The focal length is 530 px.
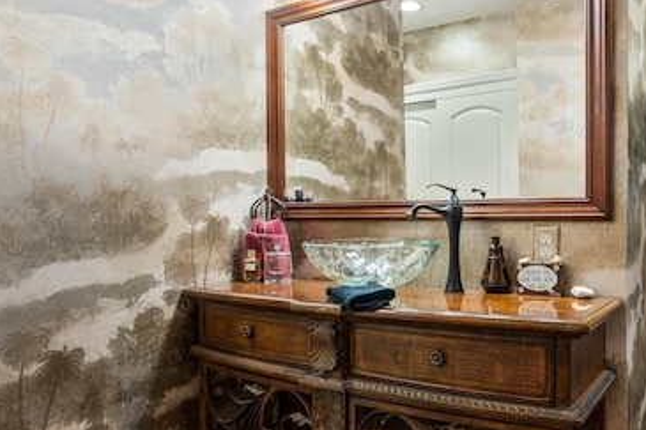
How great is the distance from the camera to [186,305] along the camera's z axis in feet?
6.42

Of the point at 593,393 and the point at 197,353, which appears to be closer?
the point at 593,393

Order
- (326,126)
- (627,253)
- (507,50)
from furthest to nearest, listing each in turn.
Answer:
(326,126) → (507,50) → (627,253)

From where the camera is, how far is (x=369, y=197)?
202cm

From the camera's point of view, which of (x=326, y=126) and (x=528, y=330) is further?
(x=326, y=126)

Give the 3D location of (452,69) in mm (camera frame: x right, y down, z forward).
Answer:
(459, -508, 1822)

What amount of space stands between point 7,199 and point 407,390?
1188 mm

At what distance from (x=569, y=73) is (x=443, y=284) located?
79 centimetres

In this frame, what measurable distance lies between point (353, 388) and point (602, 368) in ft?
2.32

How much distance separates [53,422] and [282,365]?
2.20 feet

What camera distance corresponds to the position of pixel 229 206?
212 cm

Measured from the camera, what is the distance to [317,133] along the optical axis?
219 cm

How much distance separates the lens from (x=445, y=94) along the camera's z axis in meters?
1.83

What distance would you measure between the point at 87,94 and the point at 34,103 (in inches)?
6.1

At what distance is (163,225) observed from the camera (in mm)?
1897

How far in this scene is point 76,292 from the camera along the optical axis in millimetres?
1677

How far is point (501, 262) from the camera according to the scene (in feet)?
5.23

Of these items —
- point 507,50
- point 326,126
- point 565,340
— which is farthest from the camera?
point 326,126

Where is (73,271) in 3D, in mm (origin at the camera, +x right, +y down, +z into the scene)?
(-729, 171, 1673)

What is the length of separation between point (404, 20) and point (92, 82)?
41.6 inches

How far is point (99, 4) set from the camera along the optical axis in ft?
5.76

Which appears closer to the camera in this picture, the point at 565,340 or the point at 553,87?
the point at 565,340

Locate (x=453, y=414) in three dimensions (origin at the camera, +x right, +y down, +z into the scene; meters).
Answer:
(0.33, 0.49, 1.26)
